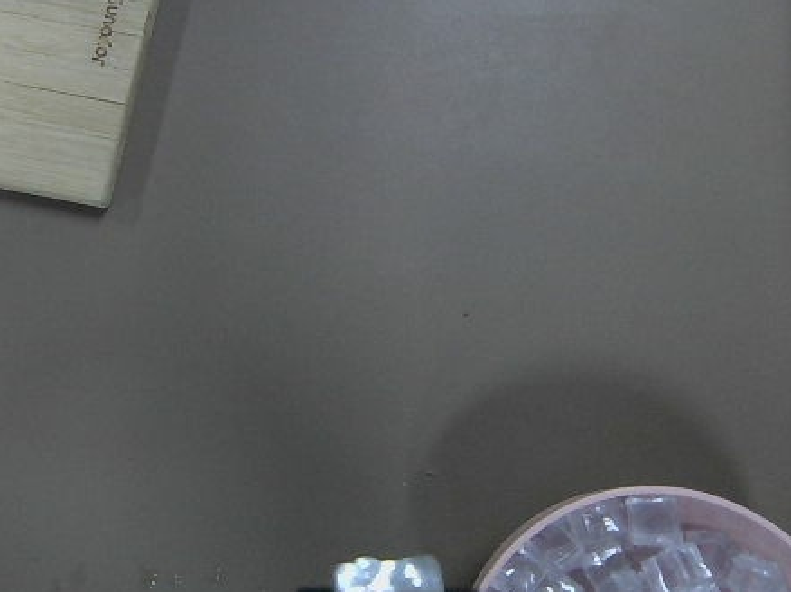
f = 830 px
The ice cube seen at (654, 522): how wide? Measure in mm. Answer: Just about 24 millimeters.
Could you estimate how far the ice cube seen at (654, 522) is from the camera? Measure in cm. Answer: The ice cube seen at (654, 522) sits about 41.0 centimeters away.
